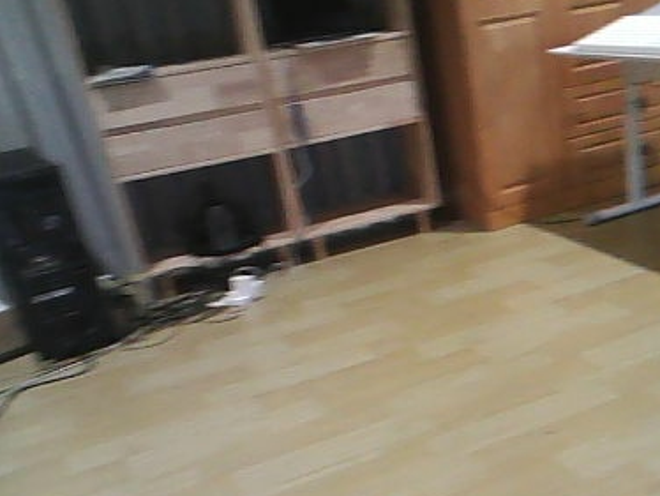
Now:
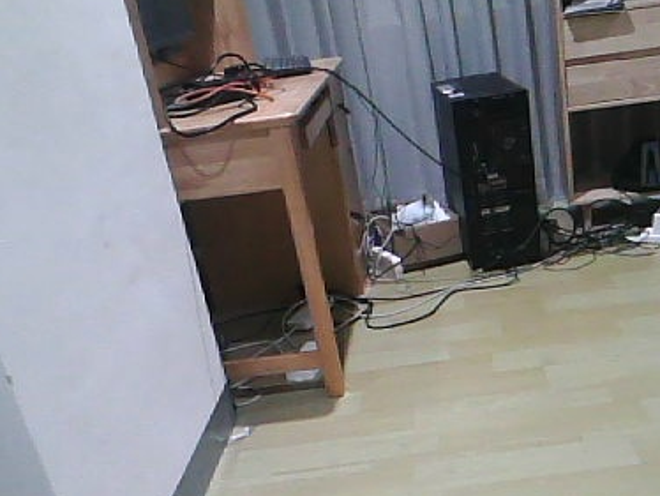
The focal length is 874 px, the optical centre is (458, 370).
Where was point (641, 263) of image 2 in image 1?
[228, 328]
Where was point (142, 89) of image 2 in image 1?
out of view
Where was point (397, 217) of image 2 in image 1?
out of view
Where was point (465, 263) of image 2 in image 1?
[32, 356]
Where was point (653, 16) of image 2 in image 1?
[187, 82]
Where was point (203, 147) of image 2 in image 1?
out of view
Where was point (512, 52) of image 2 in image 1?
[45, 124]
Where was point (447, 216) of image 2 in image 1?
[0, 307]
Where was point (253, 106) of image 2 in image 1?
out of view
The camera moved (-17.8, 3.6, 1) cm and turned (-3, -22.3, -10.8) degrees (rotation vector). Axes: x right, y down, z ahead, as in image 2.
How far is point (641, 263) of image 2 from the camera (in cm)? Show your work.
Match in image 1: (228, 328)
Lens distortion: small
Without the rotation = (228, 328) rotated by (3, 22.3, 10.8) degrees = (588, 273)
Shift in x = 588 - 641 = -53 px
Pixels from centre = 588 - 458 = 130 px
Depth = (focal length · move right - pixels from centre · move ahead) / shift = (874 · (-17.8) - 130 · 1) / (-53) = (-15557.2 - 130) / (-53) = -15687.2 / (-53) = 296.0 cm
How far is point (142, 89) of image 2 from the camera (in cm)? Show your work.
Match in image 1: out of view, so can't triangulate
Depth ≈ 188.2 cm
